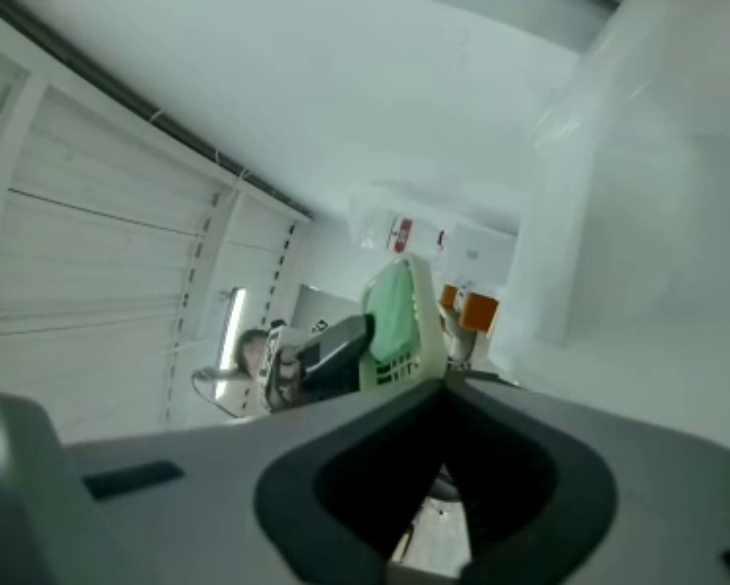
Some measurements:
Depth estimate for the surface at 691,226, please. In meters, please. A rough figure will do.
That's 0.23 m.
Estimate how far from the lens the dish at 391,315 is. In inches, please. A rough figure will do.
I'd estimate 9 in.
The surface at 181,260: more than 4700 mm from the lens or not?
No
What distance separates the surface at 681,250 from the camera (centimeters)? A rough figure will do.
That's 24 cm.
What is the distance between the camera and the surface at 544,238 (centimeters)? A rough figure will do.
45 cm or so.
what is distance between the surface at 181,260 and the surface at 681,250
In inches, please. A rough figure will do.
I get 142 in.
